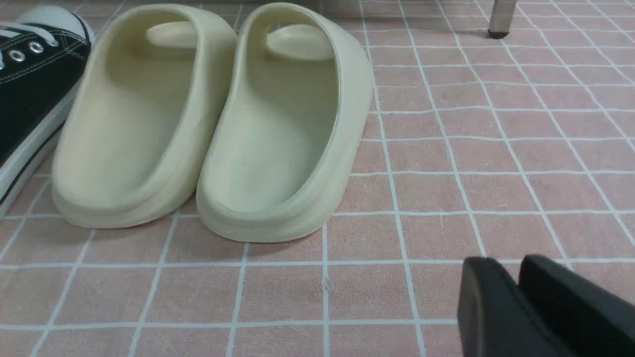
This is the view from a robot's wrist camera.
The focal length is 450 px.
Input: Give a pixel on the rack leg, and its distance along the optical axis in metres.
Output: column 498, row 20, 0.484 meters
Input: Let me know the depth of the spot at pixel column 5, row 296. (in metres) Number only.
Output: 0.266
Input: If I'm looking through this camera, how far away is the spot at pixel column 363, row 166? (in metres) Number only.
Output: 0.337
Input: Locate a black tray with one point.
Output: no black tray visible
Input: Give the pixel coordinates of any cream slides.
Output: column 277, row 139
